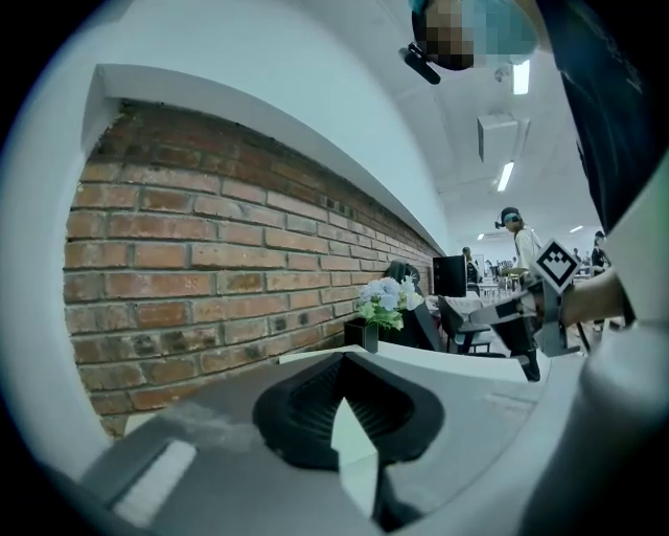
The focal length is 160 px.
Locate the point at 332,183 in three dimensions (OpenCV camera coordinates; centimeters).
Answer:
(-2.3, -35.5, 59.2)

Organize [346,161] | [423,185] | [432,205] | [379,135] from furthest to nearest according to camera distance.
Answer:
[432,205], [423,185], [379,135], [346,161]

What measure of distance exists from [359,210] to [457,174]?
281.6 centimetres

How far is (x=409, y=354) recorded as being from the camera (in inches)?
18.63

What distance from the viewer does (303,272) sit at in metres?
0.473

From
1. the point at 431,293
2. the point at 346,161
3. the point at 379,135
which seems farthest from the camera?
the point at 431,293

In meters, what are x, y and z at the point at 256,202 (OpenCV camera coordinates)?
(-0.215, -0.180, 0.369)

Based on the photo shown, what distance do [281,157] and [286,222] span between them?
21.8 cm

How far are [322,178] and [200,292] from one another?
1.762 ft

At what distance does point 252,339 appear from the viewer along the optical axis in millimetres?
340

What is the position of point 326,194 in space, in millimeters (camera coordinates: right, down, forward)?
(-45, -293, 564)

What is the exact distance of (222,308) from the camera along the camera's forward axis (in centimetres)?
29.7

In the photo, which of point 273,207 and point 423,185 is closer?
point 273,207

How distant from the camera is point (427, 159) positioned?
195.7 centimetres

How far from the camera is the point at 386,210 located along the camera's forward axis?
957mm

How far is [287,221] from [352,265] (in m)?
0.327

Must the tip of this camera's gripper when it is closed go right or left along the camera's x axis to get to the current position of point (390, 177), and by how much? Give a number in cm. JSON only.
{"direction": "right", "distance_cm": 24.3}

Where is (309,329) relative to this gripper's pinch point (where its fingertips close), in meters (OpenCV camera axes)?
(-0.097, 0.128, 0.363)

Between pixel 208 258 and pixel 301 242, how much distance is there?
0.259 metres

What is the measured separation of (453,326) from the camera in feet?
3.407

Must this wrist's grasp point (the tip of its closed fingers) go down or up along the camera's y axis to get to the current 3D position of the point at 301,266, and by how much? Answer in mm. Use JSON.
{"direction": "up", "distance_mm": 68}

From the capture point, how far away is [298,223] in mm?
467

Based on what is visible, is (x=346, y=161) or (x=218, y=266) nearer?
(x=218, y=266)

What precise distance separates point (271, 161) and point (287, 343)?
1.752 ft

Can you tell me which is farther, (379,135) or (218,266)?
(379,135)

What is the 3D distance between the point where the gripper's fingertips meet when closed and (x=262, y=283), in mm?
332

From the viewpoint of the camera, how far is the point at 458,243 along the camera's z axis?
11.471 ft
